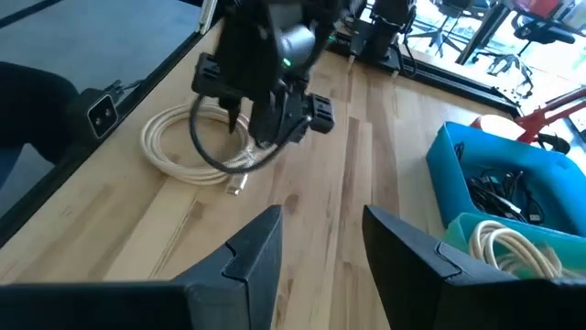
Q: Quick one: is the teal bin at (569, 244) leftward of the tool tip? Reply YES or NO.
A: NO
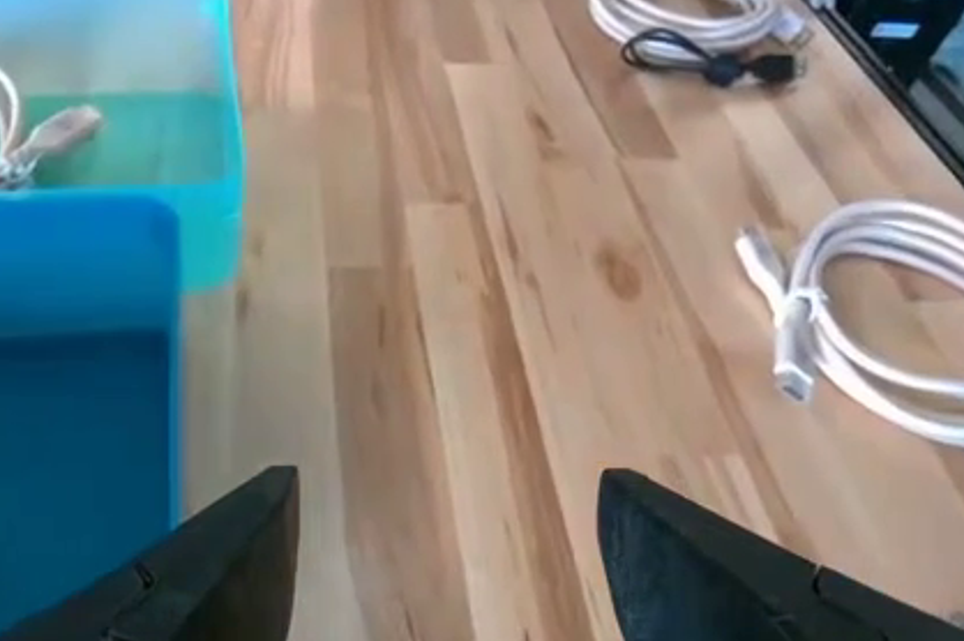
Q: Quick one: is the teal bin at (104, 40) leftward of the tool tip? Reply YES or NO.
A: YES
